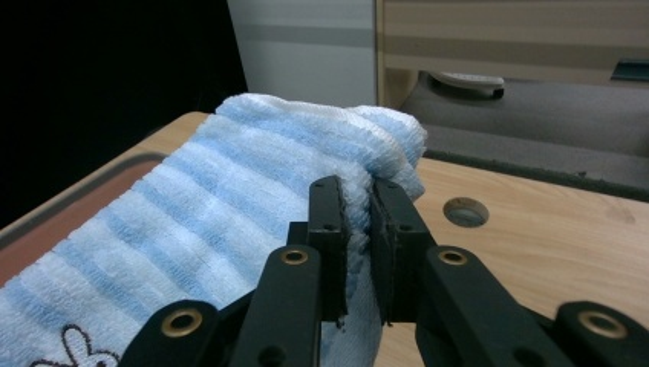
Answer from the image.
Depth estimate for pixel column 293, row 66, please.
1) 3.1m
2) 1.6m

2

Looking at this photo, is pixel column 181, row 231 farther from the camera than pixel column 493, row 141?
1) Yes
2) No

2

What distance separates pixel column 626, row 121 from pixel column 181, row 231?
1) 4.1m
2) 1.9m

2

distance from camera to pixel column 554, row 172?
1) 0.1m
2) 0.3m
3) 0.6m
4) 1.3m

4

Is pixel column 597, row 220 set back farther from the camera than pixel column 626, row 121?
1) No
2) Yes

1

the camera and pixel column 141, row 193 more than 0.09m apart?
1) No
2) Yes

2

